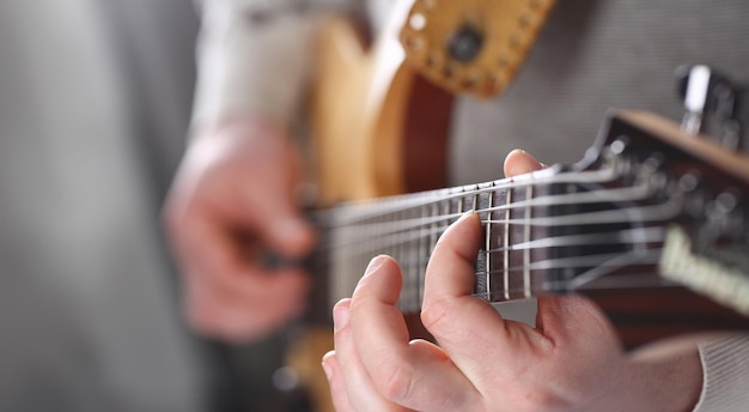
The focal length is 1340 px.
Depth to the guitar fretboard at pixel [509, 240], please. (in centimetres) No need to be exact. Approximately 93 centimeters
